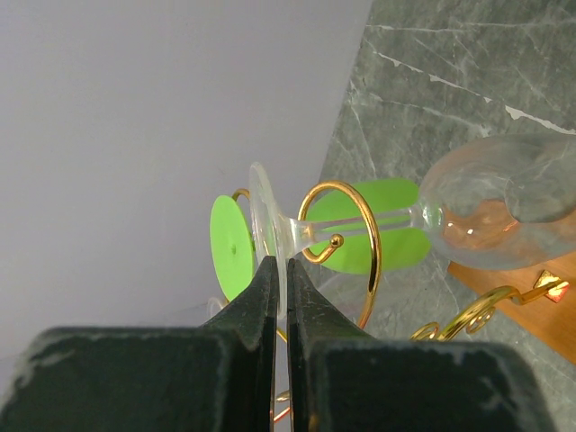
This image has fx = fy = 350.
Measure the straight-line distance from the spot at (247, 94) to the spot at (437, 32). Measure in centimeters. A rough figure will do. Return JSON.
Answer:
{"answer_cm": 27}
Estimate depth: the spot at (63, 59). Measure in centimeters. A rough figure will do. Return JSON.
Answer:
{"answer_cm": 40}
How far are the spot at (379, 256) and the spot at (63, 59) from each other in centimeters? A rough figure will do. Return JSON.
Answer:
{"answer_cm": 44}
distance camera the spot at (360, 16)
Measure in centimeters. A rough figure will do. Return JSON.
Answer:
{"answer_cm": 55}
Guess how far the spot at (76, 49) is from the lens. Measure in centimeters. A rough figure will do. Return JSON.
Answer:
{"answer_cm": 40}
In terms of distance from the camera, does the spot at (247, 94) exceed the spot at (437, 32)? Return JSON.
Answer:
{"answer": true}
